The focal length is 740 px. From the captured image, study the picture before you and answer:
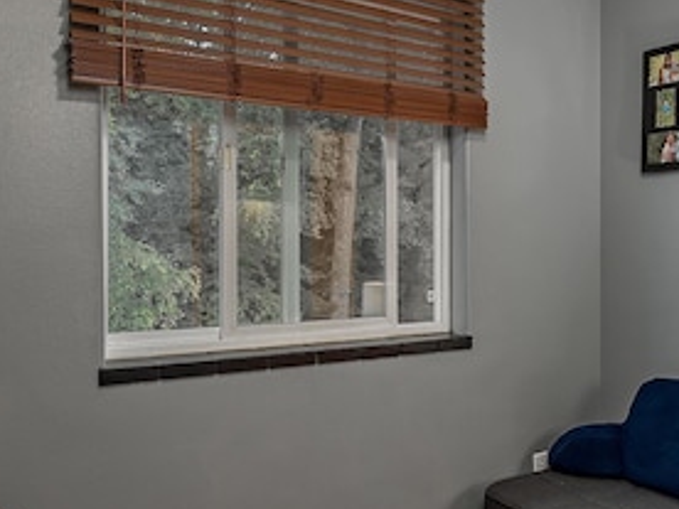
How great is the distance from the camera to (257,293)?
2.63 metres

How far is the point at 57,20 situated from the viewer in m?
2.25

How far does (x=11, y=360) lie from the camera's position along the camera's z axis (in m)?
2.19

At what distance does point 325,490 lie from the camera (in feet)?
8.35

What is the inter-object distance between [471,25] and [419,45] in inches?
10.2

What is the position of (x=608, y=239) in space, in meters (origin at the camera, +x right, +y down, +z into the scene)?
(1.17, -0.07, 3.07)

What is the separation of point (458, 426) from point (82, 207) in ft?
4.86

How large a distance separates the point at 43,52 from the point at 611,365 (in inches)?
92.3

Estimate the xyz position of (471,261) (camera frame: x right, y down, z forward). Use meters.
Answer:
(0.52, 0.03, 2.82)

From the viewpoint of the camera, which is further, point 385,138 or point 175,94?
point 385,138

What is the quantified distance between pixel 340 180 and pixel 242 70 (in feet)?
1.76

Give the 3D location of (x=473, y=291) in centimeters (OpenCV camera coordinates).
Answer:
(53, 14, 283)

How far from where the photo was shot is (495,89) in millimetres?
2882

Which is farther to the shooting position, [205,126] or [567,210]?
[567,210]

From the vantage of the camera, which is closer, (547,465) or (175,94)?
(175,94)

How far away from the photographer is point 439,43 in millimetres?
2760

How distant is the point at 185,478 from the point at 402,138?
1406mm

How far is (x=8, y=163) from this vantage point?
2.20m

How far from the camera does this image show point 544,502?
2434mm

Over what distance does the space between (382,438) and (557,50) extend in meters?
1.74

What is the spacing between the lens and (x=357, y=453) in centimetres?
260
